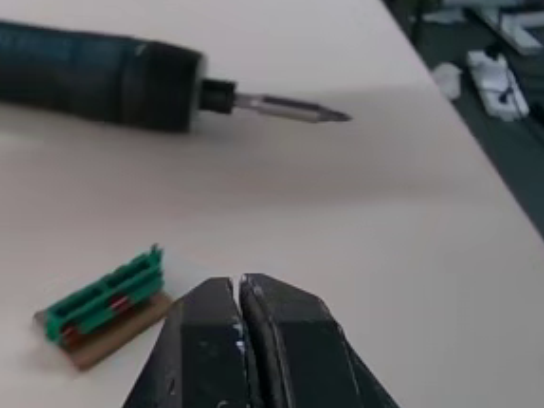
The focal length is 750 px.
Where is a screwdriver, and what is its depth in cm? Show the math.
Position in the image: (91, 76)
Endpoints: (84, 116), (98, 34)
Span in pixels = sqrt((98 - 84)**2 + (116 - 34)**2) = 83 px
Real span ~ 3.5 cm
Depth = focal length * real span / span in pixels = 750 * 3.5 / 83 = 31.6 cm
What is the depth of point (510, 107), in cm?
140.3
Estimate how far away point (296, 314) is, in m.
0.080
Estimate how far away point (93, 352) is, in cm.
24.0
